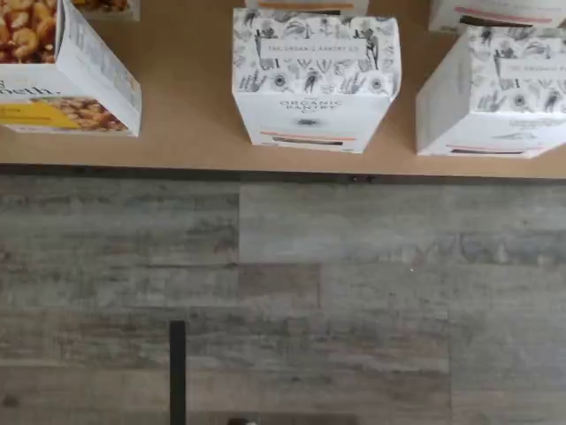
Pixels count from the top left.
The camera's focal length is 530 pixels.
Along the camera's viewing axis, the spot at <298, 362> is 622 mm out.
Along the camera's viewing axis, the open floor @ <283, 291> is 630 mm out.
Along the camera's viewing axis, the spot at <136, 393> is 623 mm out.
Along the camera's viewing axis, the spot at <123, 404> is 622 mm out.
